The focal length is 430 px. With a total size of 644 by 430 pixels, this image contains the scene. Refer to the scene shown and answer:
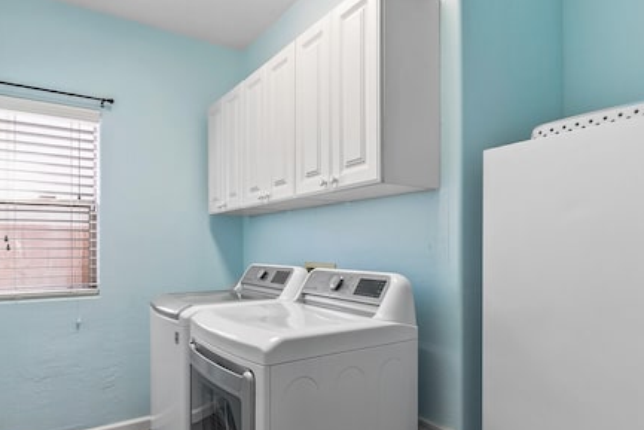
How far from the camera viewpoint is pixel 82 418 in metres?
2.70

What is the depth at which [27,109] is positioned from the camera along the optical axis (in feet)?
8.88

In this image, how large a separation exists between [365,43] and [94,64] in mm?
2021

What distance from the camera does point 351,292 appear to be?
1.83 m

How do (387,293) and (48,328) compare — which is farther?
(48,328)

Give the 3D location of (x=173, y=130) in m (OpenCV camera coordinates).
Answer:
(-1.06, -0.60, 3.17)

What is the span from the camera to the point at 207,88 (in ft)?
10.9

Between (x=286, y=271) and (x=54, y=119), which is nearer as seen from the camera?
(x=286, y=271)

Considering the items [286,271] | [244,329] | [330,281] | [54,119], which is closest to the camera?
[244,329]

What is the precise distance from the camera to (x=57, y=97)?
109 inches

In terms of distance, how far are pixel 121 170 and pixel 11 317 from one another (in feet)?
3.64

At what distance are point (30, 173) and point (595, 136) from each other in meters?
2.98

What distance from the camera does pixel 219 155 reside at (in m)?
3.04

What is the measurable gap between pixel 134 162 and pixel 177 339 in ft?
5.22

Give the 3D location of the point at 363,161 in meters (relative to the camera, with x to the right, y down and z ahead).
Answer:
(0.17, -0.21, 1.77)

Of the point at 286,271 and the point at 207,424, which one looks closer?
the point at 207,424

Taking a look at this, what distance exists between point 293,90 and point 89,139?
1549mm

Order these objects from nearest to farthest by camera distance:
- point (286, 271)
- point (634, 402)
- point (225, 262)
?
point (634, 402), point (286, 271), point (225, 262)

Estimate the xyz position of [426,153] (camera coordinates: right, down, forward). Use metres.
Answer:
(0.43, -0.25, 1.79)

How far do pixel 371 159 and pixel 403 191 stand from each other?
295mm

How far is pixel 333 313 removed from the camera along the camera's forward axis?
1806mm

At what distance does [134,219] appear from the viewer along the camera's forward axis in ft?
9.77

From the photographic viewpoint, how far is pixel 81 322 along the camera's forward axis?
2.75m
